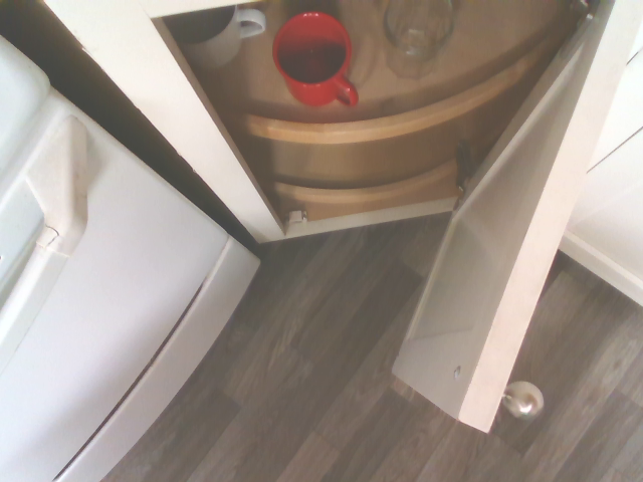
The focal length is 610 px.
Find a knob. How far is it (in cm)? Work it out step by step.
Location: (520, 400)
Opposite edges: (522, 381), (522, 419)
Apparent size = 419 − 381 = 38 px
True size ≈ 6.6 cm
Depth = focal length × true size / apparent size = 610 × 6.6 / 38 = 105.9 cm
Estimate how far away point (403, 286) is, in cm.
114.4
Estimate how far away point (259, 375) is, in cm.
113.4
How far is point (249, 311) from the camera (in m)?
1.15
